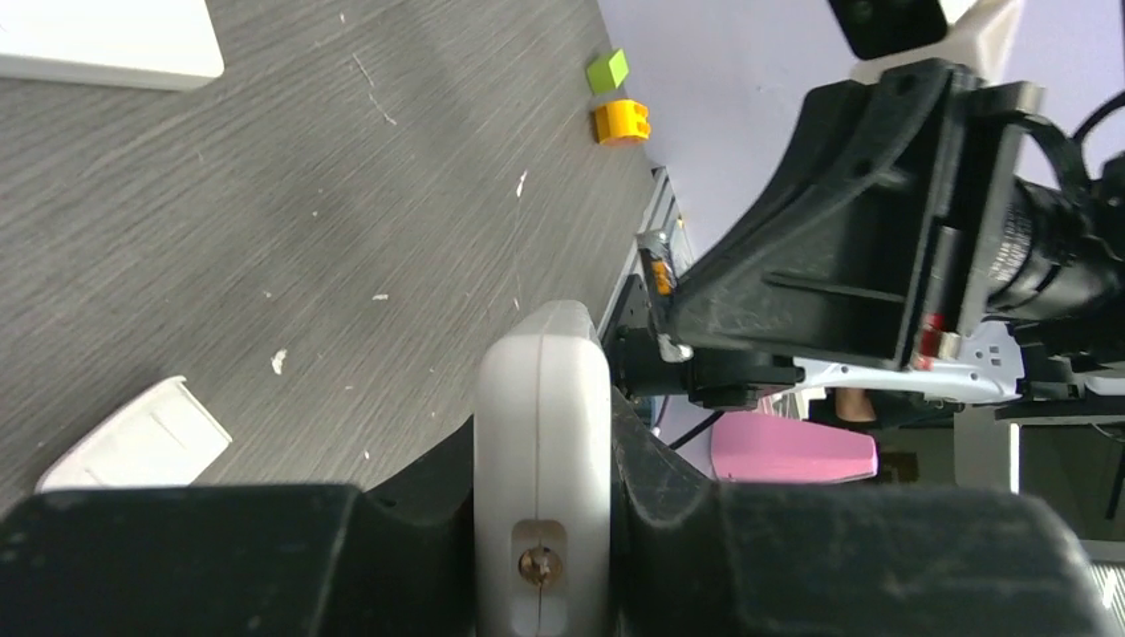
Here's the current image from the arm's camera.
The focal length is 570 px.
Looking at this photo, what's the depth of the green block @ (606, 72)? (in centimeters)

53.4 cm.

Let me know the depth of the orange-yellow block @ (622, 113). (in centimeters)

52.9 cm.

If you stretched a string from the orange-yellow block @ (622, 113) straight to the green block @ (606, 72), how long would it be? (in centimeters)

4.4 cm.

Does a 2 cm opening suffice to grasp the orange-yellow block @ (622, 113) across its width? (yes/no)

No.

